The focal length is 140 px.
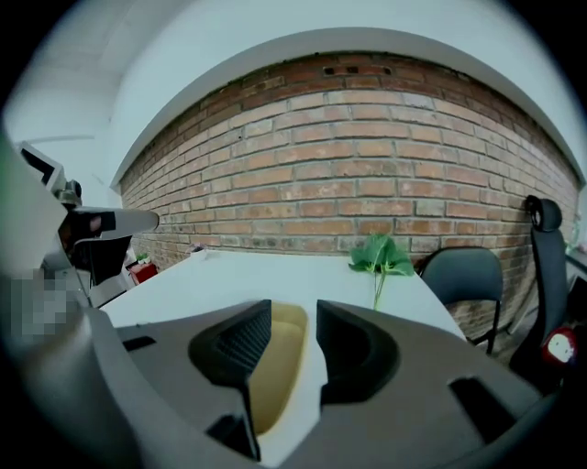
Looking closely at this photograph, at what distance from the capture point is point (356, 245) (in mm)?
408

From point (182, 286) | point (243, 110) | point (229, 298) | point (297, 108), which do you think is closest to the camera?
point (229, 298)

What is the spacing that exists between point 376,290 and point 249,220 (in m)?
0.444

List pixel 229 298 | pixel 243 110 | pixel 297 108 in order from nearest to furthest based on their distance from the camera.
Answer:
pixel 229 298
pixel 297 108
pixel 243 110

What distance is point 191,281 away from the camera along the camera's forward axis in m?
0.328

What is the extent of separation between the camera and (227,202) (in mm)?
497

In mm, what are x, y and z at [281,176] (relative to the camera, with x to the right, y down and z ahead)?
(-39, -179, 415)

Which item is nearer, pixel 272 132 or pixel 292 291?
pixel 292 291

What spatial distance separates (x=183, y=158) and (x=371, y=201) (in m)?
0.803

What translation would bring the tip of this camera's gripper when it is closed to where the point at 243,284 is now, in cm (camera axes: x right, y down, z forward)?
(-11.7, 7.4, 21.4)

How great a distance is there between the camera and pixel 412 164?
0.299 m

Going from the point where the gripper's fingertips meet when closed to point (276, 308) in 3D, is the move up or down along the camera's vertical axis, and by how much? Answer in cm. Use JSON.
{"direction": "down", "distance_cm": 5.7}

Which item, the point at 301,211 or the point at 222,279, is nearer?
the point at 222,279

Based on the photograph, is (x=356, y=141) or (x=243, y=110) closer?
(x=356, y=141)

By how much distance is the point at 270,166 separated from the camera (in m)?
0.415

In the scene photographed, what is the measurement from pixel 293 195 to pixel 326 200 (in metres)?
0.099

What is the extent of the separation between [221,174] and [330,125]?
0.415 m

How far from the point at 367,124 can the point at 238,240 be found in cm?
59.1

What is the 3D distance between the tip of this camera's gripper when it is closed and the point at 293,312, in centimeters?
9.7

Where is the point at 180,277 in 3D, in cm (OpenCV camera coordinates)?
(-35.2, 13.7, 34.9)

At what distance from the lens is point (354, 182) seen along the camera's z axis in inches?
14.27

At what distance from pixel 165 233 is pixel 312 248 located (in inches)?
35.88

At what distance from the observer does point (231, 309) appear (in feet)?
0.257

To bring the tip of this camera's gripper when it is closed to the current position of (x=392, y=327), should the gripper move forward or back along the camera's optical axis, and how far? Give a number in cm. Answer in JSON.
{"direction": "back", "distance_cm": 5.8}

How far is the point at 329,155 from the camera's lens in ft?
1.180

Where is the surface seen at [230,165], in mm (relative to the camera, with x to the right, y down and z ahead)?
(-229, -249, 451)

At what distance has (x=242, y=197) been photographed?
471 mm
